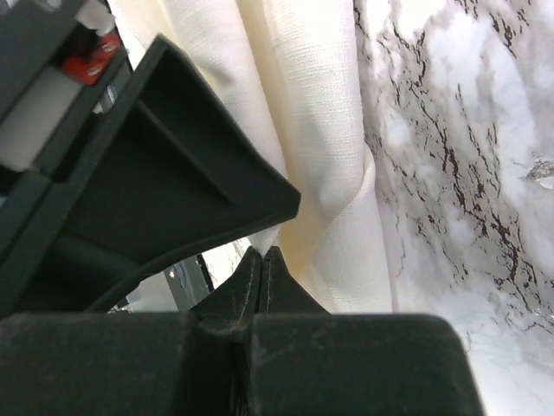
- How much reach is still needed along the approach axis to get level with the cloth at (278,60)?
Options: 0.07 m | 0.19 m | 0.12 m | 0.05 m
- 0.05 m
